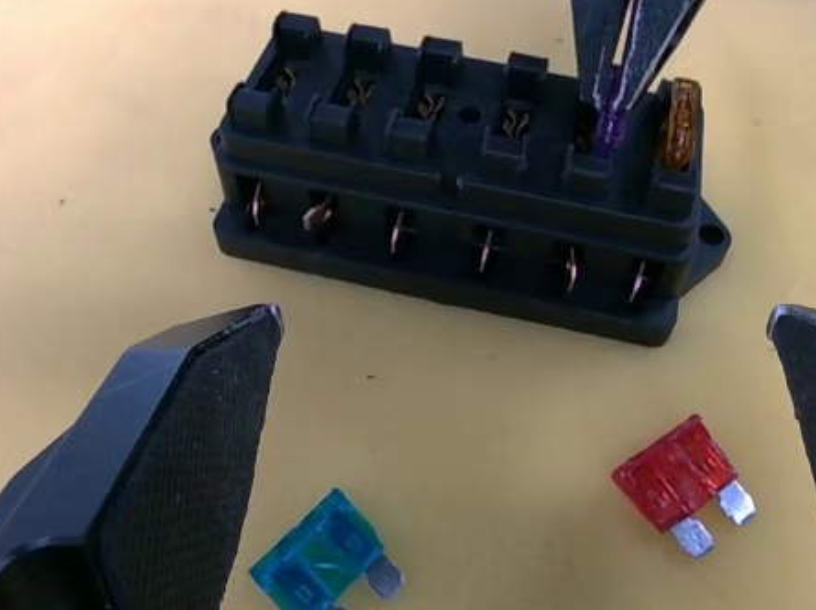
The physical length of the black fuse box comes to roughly 0.106 m.
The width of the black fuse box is 0.051 m.
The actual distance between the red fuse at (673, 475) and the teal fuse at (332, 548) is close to 0.059 m.
